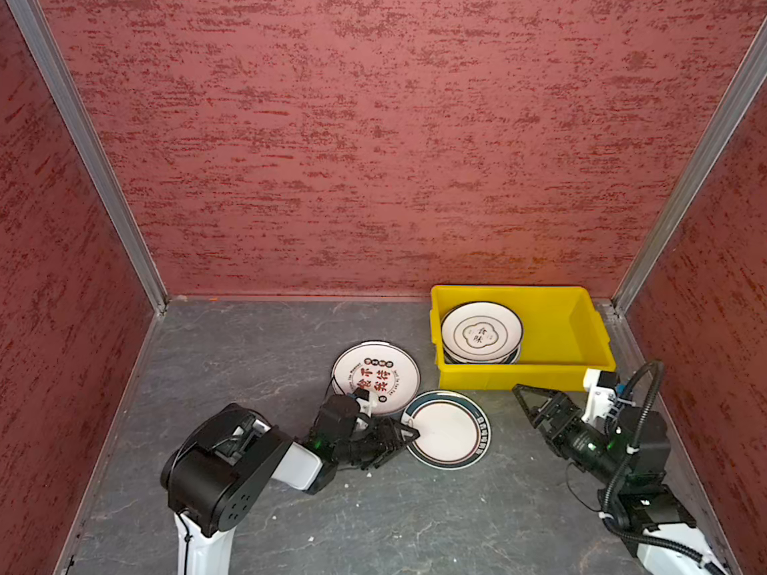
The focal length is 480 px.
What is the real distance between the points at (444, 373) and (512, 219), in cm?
39.0
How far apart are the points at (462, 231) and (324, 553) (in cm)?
74.4
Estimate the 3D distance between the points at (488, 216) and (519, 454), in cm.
52.5
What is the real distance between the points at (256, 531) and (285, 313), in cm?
54.7
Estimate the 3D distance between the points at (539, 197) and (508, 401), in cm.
45.0
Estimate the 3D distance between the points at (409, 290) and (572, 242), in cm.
40.9
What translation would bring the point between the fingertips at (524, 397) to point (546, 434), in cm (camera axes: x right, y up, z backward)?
0.1, -4.3, 9.9
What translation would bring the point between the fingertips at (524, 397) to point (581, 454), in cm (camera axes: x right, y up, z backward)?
4.7, -7.0, 11.0
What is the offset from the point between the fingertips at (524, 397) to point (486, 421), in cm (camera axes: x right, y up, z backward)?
-1.5, -7.1, -19.7
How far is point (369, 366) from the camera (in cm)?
110.7
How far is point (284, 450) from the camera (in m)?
0.570
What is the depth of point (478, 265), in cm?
120.0
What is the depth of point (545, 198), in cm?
105.7
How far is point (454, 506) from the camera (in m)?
0.901
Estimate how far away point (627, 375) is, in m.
1.100
